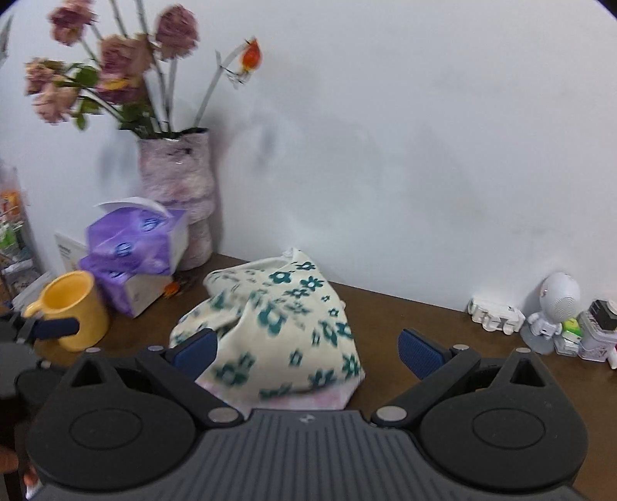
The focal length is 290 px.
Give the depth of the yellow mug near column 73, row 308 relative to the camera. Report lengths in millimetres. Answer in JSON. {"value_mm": 282}
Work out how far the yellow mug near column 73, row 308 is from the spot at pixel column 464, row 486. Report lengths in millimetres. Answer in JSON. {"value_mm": 417}
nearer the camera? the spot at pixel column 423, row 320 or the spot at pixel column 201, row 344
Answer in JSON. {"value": "spot at pixel column 201, row 344"}
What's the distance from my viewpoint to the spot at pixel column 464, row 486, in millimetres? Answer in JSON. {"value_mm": 33}
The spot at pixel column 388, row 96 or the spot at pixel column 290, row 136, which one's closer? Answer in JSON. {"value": "spot at pixel column 388, row 96"}
